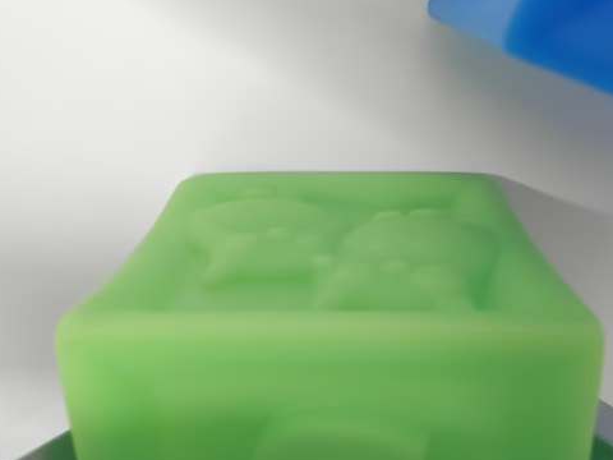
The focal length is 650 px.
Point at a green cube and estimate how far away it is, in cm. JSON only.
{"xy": [305, 329], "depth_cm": 6.6}
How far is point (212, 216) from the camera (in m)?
0.091
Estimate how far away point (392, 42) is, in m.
0.106
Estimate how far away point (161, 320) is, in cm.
6.7
